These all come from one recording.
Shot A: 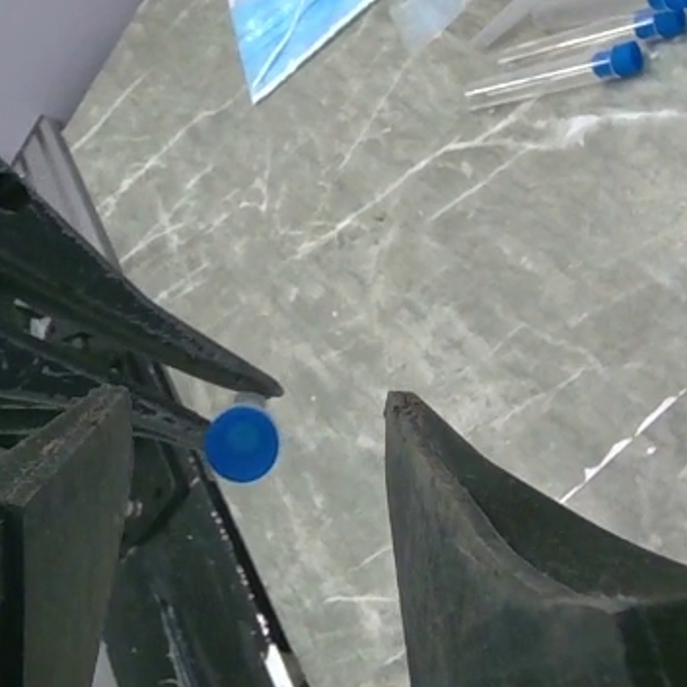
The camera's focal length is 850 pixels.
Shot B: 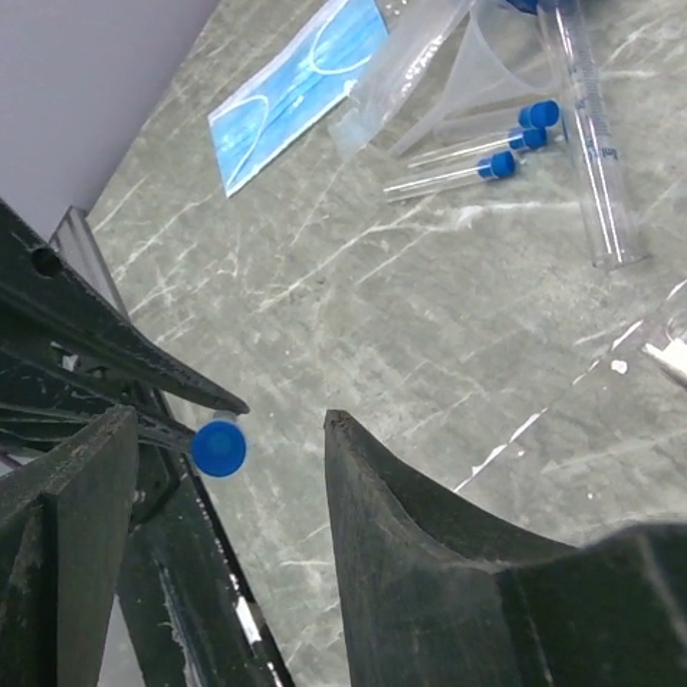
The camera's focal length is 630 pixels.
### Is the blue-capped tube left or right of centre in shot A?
Right

